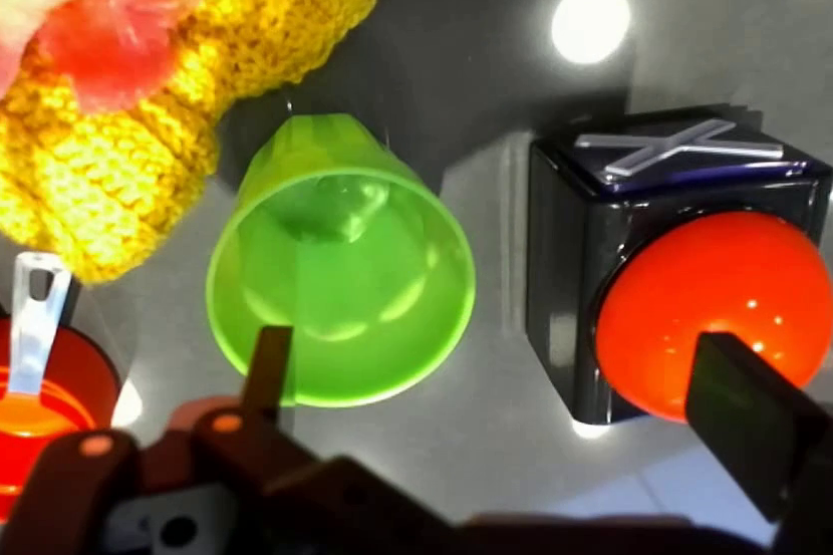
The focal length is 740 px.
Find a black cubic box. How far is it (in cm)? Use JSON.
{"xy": [637, 172], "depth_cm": 27.7}
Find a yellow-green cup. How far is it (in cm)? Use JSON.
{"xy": [343, 262], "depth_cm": 32.3}
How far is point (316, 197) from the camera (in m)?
0.33
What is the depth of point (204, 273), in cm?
35.0
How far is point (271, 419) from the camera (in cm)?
12.2
